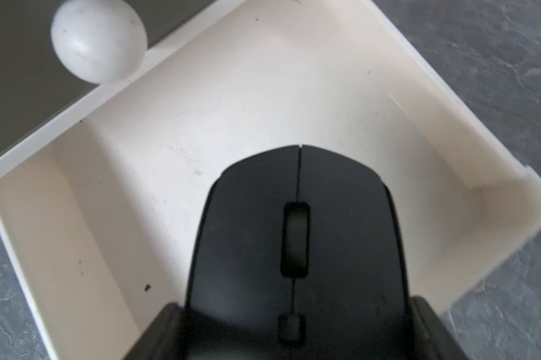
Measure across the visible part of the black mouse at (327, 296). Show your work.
Real size: about 5.2 cm
Edge pixels: (186, 295), (407, 298)
Size in pixels = sqrt((407 - 186)^2 + (298 - 295)^2) = 221 px
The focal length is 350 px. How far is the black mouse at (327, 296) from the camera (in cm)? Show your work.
Depth = focal length * real size / size in pixels = 350 * 5.2 / 221 = 8.2 cm
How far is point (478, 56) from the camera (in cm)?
27.8
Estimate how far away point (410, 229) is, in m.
0.182
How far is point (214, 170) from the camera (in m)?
0.202
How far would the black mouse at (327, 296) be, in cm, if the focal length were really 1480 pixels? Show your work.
Depth = focal length * real size / size in pixels = 1480 * 5.2 / 221 = 34.8 cm
